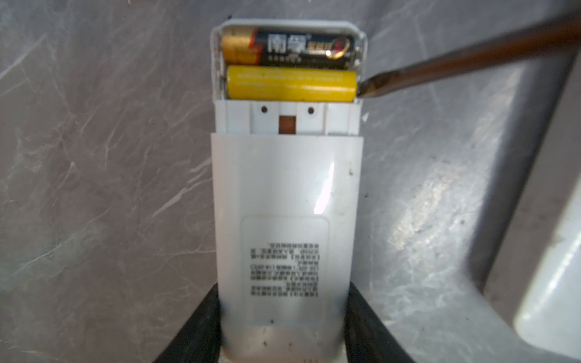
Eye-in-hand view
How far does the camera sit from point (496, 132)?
69 mm
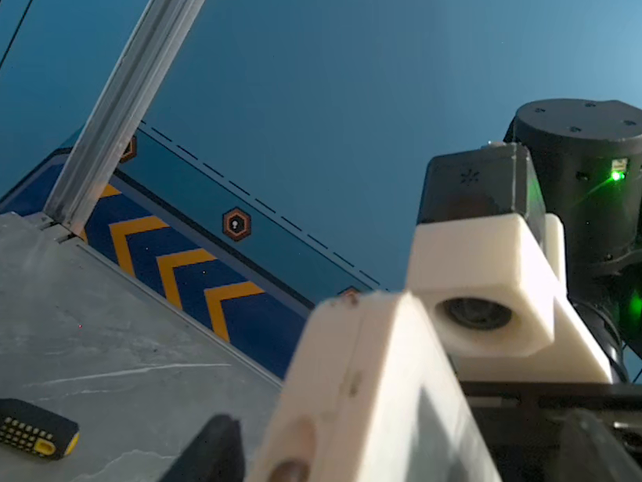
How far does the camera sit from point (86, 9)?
621 mm
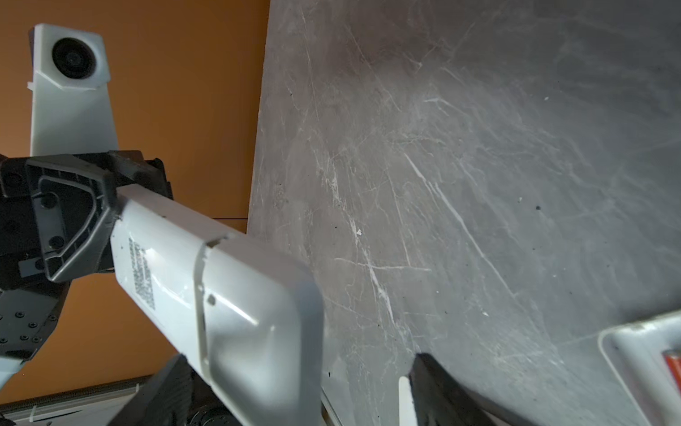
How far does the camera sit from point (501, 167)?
198 mm
